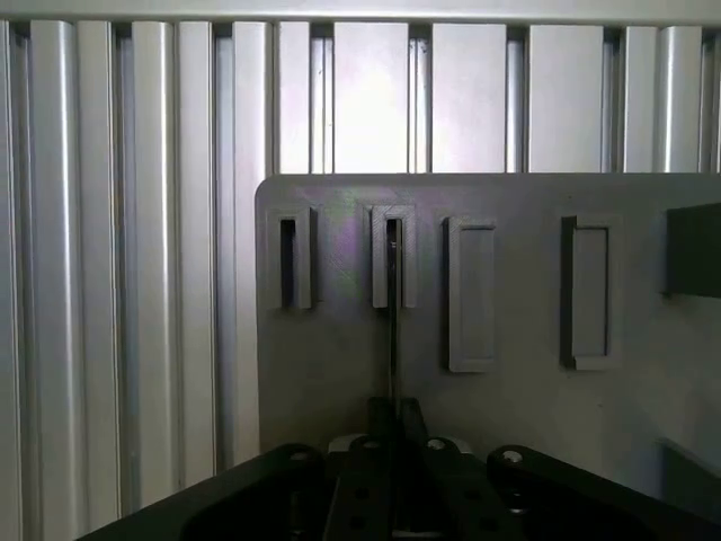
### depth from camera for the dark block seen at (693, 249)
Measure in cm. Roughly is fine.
around 16 centimetres

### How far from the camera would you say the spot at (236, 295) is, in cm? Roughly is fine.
around 18 centimetres

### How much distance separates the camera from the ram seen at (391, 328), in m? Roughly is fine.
around 0.17 metres

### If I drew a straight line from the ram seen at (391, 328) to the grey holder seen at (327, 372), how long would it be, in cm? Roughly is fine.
around 3 centimetres

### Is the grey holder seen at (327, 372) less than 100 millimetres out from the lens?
no

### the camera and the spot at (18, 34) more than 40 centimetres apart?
no

